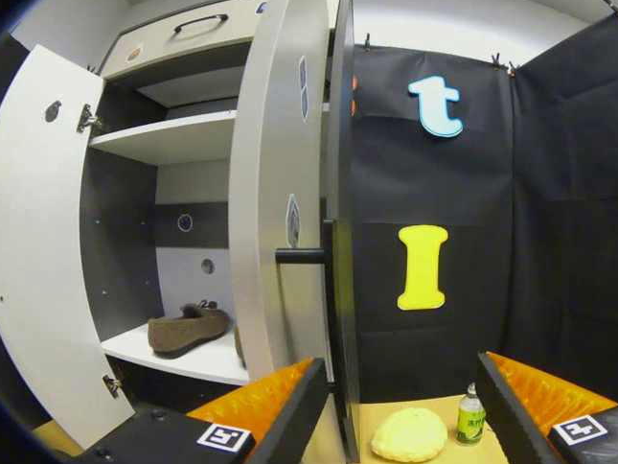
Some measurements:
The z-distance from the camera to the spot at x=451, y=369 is 904 mm.
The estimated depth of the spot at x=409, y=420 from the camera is 550 mm.
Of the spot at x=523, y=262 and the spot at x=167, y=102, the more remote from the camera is the spot at x=523, y=262.
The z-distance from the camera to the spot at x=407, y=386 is 922 mm.
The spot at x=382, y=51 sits 935 mm from the camera.
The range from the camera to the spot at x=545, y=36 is 864 mm.
